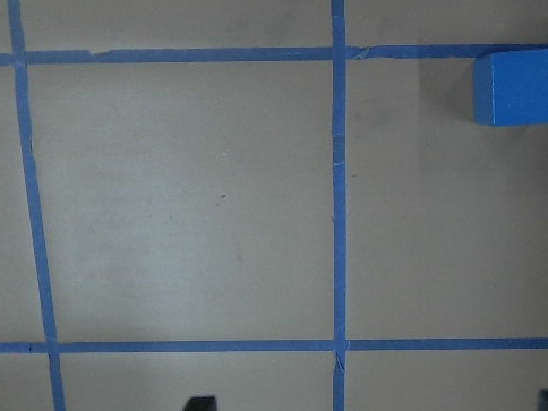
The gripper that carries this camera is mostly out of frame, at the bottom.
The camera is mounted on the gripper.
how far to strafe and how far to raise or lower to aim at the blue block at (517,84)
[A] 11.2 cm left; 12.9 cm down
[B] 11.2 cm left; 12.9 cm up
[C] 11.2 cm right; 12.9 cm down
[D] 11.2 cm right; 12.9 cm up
[D] 11.2 cm right; 12.9 cm up
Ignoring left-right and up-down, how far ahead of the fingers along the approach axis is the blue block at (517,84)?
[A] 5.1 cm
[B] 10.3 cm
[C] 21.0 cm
[C] 21.0 cm
